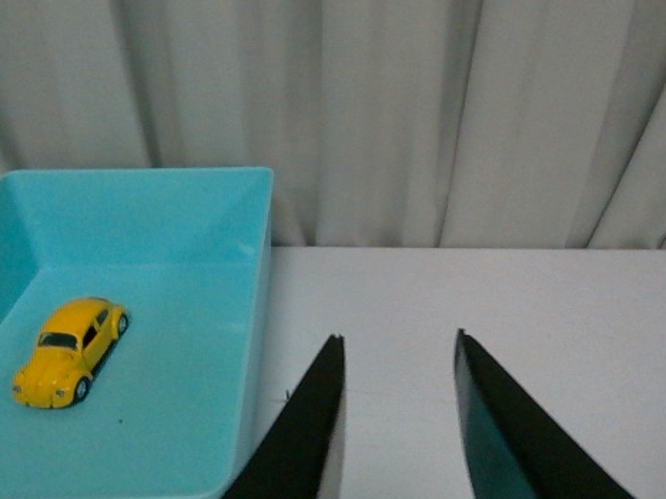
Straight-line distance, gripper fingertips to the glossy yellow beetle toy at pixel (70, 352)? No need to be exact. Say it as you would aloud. Thirty-seven centimetres.
